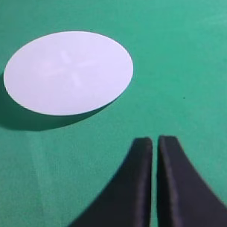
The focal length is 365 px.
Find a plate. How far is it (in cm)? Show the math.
Pixel: (68, 72)
Edge pixels: (4, 73), (132, 73)
Apparent size = 132 − 4 = 128 px
Physical size ≈ 11.8 cm
Depth = focal length × physical size ÷ apparent size = 365 × 11.8 ÷ 128 = 33.6 cm
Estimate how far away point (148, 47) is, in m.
0.37
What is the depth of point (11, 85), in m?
0.33
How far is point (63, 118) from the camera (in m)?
0.30
